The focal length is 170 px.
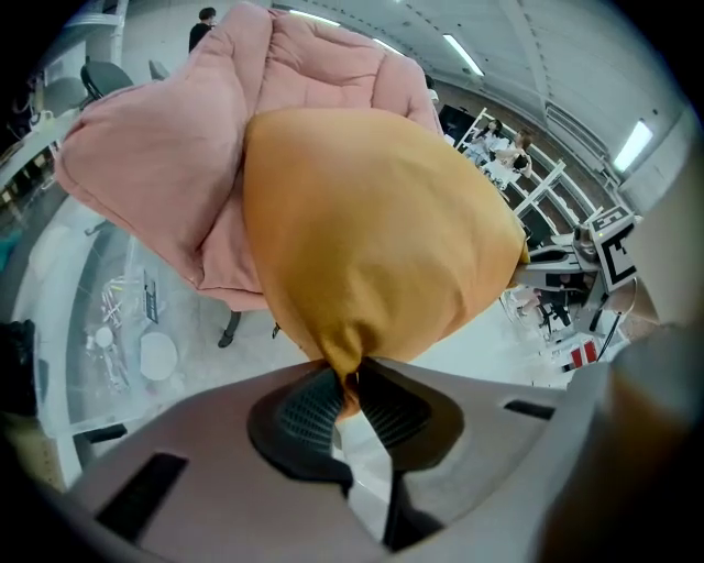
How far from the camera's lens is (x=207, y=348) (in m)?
0.41

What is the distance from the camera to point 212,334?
0.43m

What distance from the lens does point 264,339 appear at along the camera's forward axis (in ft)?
1.60

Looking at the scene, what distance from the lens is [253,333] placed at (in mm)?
483

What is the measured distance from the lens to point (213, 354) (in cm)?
40.9
